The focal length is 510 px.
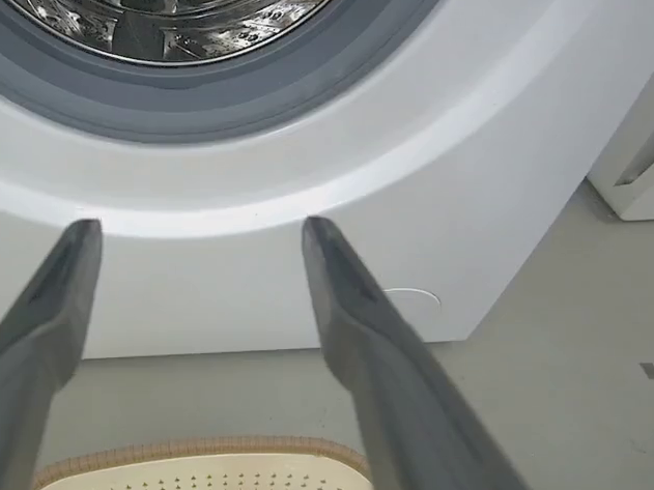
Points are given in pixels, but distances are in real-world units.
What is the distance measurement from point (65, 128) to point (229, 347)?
0.307 m

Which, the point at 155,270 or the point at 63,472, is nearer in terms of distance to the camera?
the point at 63,472

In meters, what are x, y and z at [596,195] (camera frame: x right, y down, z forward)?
(0.398, -0.078, 0.866)

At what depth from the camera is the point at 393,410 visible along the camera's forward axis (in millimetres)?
67

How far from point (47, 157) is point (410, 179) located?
10.44 inches

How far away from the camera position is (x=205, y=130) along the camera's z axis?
13.43 inches

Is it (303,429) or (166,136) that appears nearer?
(166,136)

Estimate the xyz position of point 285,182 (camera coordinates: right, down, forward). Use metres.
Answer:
(-0.033, -0.048, 0.397)

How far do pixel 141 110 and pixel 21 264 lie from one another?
0.578 ft

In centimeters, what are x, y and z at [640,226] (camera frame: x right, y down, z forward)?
(44.0, -3.0, 83.4)

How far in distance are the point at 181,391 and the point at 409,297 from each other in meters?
0.260

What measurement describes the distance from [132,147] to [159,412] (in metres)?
0.315

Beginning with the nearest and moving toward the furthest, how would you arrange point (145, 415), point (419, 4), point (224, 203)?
point (419, 4)
point (224, 203)
point (145, 415)

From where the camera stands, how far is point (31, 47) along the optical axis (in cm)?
31.3

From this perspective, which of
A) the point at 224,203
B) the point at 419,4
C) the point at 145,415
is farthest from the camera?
the point at 145,415

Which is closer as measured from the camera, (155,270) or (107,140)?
(107,140)

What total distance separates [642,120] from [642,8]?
1.606 feet

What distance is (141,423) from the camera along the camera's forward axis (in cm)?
52.2

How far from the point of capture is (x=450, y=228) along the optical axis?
450mm

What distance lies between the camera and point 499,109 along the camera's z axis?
35.7 centimetres

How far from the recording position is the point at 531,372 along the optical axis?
65.1cm

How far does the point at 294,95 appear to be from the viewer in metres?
0.336

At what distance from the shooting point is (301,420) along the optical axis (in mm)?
560
